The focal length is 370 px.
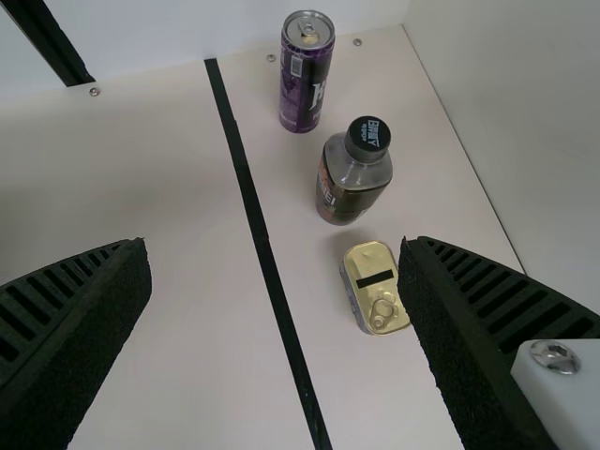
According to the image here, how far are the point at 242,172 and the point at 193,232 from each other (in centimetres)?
10.0

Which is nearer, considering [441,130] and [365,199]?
[365,199]

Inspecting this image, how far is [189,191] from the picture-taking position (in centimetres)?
47.3

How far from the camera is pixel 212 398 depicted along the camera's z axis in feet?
1.294

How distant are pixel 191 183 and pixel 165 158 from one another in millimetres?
51

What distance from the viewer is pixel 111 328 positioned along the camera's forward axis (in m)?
0.084

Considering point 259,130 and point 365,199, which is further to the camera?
point 259,130

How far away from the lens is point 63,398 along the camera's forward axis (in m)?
0.066

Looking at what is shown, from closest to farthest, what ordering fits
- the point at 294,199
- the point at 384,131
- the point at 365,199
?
the point at 384,131 < the point at 365,199 < the point at 294,199

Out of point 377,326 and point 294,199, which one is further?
point 294,199

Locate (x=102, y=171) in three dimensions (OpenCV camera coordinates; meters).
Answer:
(-0.257, -0.069, 0.474)

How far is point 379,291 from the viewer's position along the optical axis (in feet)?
1.317

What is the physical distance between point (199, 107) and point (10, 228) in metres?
0.279

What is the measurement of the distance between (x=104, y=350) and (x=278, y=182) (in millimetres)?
413

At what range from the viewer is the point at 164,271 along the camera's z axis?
1.432 ft

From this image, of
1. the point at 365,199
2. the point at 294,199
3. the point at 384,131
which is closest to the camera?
the point at 384,131

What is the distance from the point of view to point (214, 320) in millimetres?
422

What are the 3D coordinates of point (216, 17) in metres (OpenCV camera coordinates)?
(-0.113, -0.275, 0.485)

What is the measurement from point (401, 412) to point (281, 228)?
25.1cm

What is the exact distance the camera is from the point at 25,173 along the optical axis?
1.529 feet

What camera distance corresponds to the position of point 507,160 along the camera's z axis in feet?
1.476

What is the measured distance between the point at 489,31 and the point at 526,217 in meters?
0.224

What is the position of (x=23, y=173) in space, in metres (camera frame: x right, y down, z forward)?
(-0.354, -0.065, 0.466)
